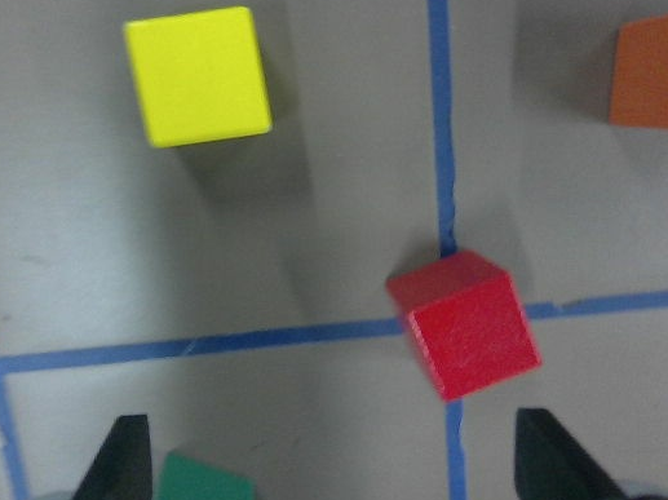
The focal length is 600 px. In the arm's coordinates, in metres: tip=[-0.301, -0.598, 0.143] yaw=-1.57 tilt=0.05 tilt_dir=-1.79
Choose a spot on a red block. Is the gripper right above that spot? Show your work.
Red block: at (463, 312)
Spot straight below the gripper: (292, 288)
Error right in the image ≈ 0.071 m
Error up in the image ≈ -0.001 m
Image right, in the arm's axes = (cos(yaw), sin(yaw)) = (cos(-1.57), sin(-1.57)) = (0.001, -1.000)
Image up, in the arm's axes = (-sin(yaw), cos(yaw)) = (1.000, 0.001)
Move = error right · image right + error up · image up = 0.071 · (0.001, -1.000) + (-0.001) · (1.000, 0.001) = (-0.001, -0.071) m
Target = tip + move = (-0.301, -0.598) + (-0.001, -0.071) = (-0.302, -0.669) m
Distance to move = √((-0.001)² + (-0.071)²) = 0.071 m
Lined up (within 0.02 m)? 0.071 ≥ 0.02, so no
